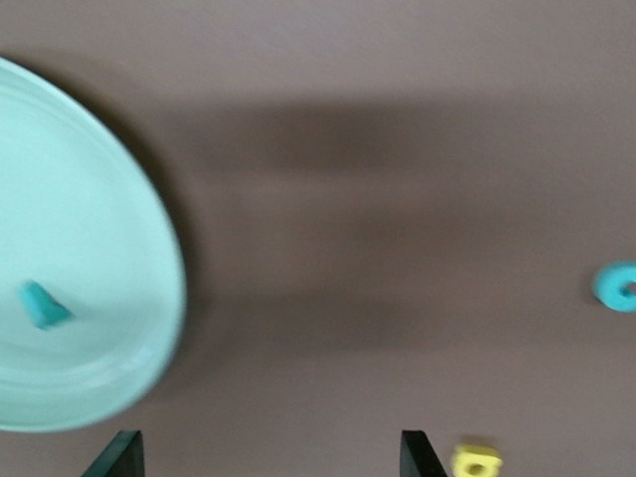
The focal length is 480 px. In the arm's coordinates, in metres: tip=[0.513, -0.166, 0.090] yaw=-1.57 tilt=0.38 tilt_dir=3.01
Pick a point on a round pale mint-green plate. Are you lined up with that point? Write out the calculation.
Round pale mint-green plate: at (22, 190)
Spot straight below the gripper: (291, 300)
Gap right in the picture ≈ -0.127 m
Gap up in the picture ≈ 0.061 m
Picture right, in the arm's axes = (cos(yaw), sin(yaw)) = (cos(-1.57), sin(-1.57)) = (0.001, -1.000)
Picture up, in the arm's axes = (-sin(yaw), cos(yaw)) = (1.000, 0.001)
Move = gap right × picture right + gap up × picture up = -0.127 × (0.001, -1.000) + 0.061 × (1.000, 0.001) = (0.061, 0.127) m
New position = tip + move = (0.513, -0.166) + (0.061, 0.127) = (0.574, -0.039) m
Length of the move = √(0.061² + 0.127²) = 0.141 m
Lined up (within 0.02 m)? 0.141 ≥ 0.02, so no
